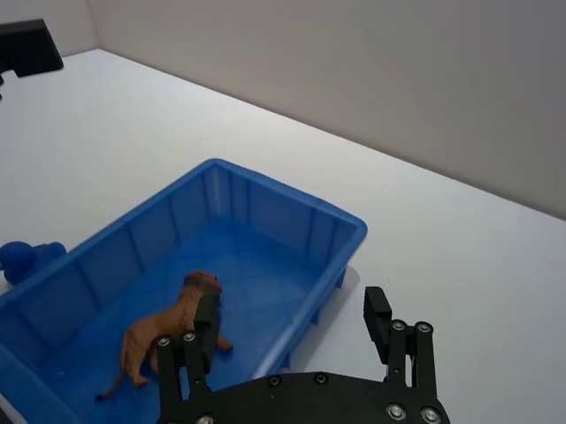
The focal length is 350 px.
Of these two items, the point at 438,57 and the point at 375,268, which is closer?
the point at 375,268

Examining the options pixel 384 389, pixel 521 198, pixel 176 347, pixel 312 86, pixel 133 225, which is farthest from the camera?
pixel 312 86

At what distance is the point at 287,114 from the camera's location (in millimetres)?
603

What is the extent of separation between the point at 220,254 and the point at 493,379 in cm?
26.1

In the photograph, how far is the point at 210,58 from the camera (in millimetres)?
641

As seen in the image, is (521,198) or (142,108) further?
(142,108)

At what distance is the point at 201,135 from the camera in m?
0.544

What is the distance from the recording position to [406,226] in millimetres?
403

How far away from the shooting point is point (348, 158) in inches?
19.97

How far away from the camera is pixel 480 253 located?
1.234 ft

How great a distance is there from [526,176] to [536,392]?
27.1 centimetres

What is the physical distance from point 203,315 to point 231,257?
0.656ft

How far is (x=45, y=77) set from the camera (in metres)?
0.675

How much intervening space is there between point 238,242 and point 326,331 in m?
0.132

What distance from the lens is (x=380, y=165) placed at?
496 mm

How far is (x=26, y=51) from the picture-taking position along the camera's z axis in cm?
13.8

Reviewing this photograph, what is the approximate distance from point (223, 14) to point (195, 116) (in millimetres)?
173

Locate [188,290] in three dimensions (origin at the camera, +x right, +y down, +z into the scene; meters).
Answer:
(-0.075, 0.063, 0.283)

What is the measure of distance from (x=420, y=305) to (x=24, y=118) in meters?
0.639

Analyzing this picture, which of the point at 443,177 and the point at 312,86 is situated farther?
the point at 312,86

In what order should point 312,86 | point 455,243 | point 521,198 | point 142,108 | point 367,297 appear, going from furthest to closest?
1. point 142,108
2. point 312,86
3. point 521,198
4. point 455,243
5. point 367,297

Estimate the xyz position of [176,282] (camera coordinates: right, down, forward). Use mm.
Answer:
(-99, 66, 329)

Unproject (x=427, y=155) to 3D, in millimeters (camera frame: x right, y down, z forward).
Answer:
(208, -82, 494)
